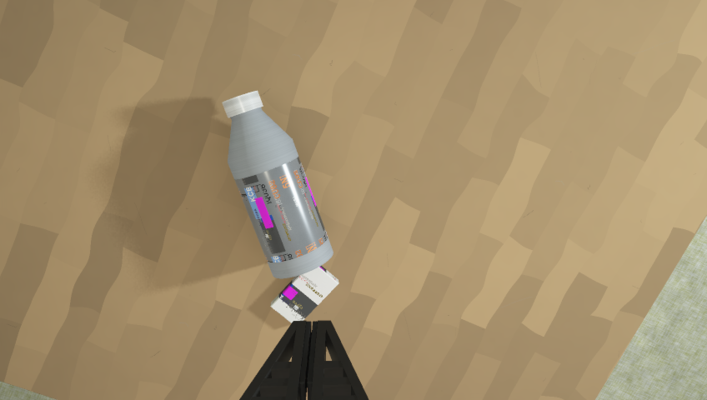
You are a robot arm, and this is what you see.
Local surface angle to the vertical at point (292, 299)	90 degrees
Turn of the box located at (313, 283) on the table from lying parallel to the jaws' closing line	47 degrees
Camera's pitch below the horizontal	77 degrees
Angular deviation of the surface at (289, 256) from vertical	81 degrees
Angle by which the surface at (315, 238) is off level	45 degrees
